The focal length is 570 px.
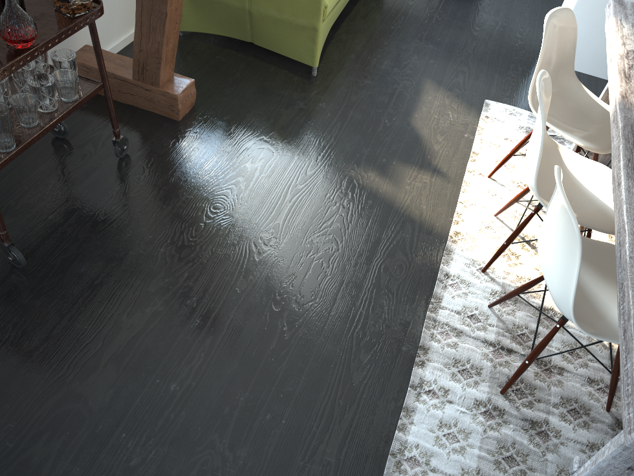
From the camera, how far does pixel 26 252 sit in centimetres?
219

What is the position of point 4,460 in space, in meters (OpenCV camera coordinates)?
(-0.90, 0.64, 1.66)

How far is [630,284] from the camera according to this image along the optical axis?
4.57 ft

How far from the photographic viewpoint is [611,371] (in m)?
1.97

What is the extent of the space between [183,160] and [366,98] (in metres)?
1.17

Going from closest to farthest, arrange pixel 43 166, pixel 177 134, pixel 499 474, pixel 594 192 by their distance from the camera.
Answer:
pixel 499 474 < pixel 594 192 < pixel 43 166 < pixel 177 134

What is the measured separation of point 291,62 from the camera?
11.3 ft

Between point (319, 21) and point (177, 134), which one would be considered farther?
point (319, 21)

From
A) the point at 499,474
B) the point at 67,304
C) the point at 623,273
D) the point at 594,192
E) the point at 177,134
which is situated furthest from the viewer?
the point at 177,134

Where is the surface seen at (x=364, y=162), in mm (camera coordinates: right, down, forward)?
(238, -378, 2860)

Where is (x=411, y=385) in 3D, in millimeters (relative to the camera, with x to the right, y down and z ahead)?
(329, 513, 2004)

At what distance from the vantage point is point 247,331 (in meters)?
2.08

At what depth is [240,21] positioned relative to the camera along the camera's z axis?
333 cm

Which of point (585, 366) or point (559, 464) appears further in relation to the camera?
point (585, 366)

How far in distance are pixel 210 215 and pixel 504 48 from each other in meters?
2.62

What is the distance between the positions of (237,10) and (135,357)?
2164mm

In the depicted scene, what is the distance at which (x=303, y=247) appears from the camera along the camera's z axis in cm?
241

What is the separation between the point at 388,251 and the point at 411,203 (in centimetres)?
36

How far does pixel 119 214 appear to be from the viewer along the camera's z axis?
2.39 m

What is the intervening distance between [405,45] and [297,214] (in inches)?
72.4

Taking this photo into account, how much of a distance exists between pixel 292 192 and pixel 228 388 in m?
1.02

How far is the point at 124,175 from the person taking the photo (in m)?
2.56
